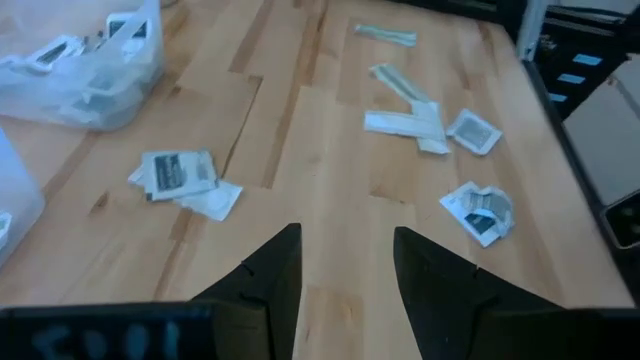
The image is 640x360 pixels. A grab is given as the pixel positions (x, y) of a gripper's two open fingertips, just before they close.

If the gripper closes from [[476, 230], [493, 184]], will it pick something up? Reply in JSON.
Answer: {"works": true}

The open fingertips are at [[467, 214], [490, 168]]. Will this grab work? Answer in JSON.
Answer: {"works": false, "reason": "slips"}

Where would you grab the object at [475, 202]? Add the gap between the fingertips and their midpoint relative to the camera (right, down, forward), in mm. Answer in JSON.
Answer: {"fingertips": [[475, 234], [499, 184]], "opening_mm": 75, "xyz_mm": [156, 24, 304]}

